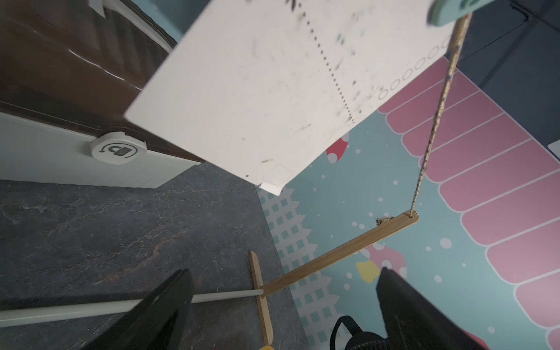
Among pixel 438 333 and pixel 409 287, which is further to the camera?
pixel 409 287

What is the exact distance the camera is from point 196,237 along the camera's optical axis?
46.2cm

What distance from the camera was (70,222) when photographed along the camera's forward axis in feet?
0.897

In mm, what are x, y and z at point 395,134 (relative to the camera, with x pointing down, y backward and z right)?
(-132, -771, 443)

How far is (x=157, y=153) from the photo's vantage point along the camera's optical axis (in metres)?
0.289

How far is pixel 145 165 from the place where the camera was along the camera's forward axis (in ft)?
1.012

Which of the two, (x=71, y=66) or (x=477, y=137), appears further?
(x=477, y=137)

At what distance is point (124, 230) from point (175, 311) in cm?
33.5

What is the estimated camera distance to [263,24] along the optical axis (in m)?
0.067

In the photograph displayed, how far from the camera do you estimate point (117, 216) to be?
33.2cm

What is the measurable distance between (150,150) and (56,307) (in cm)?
19.5

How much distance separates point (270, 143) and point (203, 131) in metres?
0.035

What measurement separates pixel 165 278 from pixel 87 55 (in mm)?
336

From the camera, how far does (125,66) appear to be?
0.654 ft

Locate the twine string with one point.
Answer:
(436, 115)

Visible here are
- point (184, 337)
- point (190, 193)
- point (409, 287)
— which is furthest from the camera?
point (190, 193)

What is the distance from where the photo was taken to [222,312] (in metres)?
0.426

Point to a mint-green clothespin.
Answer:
(451,9)

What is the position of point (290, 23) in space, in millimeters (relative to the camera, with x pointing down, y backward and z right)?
(-49, -70, 3)
